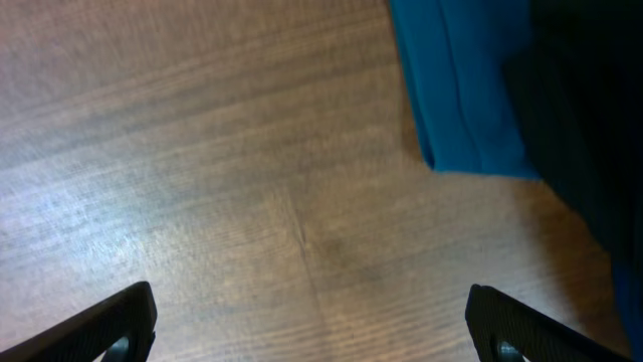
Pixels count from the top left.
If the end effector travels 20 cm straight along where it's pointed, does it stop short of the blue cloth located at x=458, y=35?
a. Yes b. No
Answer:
b
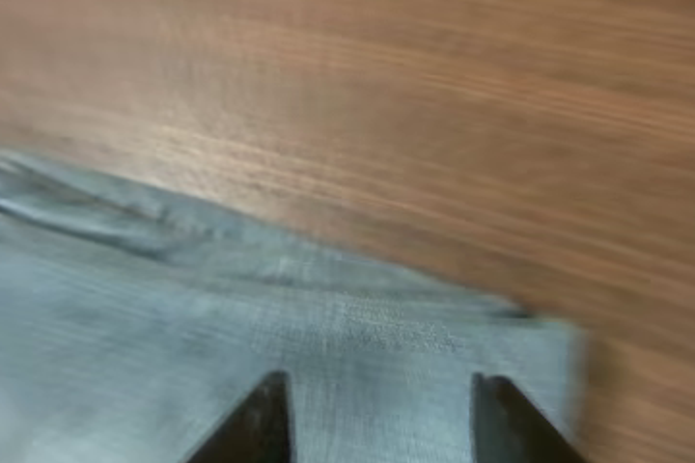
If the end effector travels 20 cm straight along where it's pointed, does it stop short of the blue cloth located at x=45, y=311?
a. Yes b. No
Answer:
b
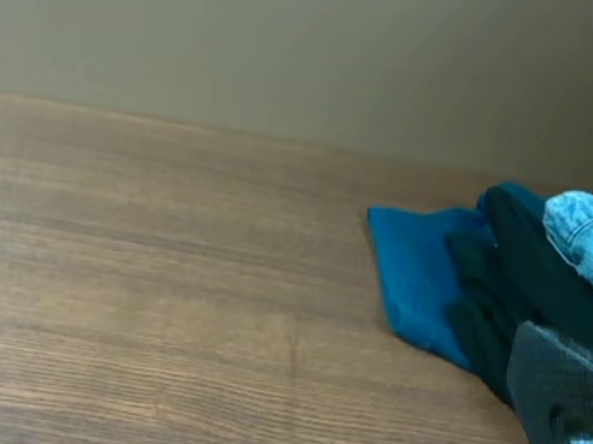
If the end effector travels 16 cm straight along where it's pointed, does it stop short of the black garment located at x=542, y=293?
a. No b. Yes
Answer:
b
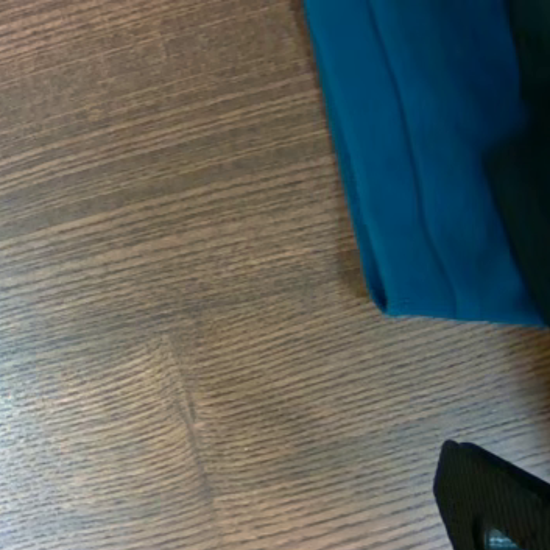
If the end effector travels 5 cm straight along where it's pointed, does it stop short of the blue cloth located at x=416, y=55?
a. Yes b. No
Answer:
a
